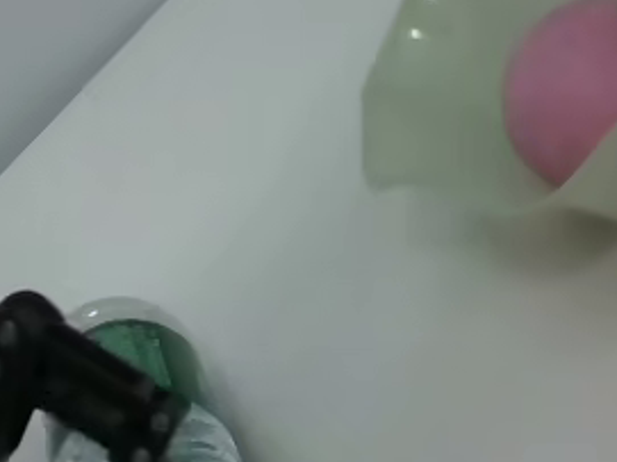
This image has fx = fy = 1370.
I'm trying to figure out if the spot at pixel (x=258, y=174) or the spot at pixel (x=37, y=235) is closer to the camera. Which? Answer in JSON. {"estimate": "spot at pixel (x=258, y=174)"}
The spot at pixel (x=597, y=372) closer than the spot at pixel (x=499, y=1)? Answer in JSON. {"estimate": true}
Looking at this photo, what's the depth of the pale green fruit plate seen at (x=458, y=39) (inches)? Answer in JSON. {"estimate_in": 19.5}
